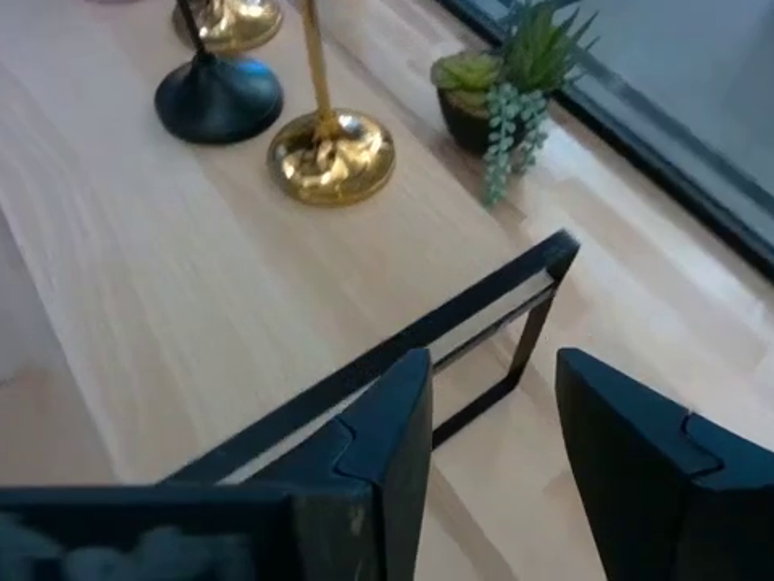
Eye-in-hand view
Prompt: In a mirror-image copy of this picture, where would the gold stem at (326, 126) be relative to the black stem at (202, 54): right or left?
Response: left

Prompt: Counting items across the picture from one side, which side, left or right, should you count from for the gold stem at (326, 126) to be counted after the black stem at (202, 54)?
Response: left

